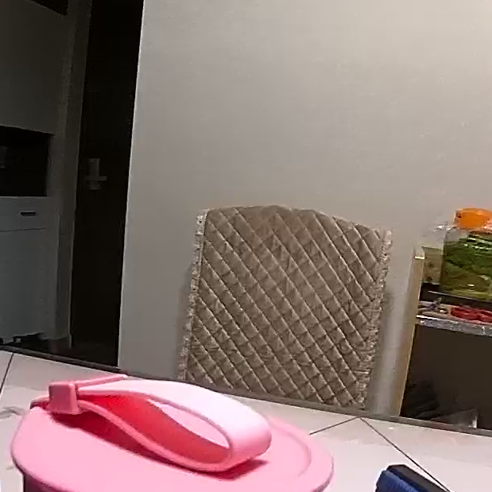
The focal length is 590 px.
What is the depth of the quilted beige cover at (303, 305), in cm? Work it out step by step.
Physical size ≈ 40.9 cm
Edge pixels: (190, 289), (380, 316)
Size in pixels = √((380 - 190)² + (316 - 289)²) = 192 px
Distance = focal length · physical size / size in pixels = 590 · 40.9 / 192 = 125.7 cm
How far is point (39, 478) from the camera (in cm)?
13.3
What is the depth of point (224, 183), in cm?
140.3
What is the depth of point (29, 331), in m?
3.122
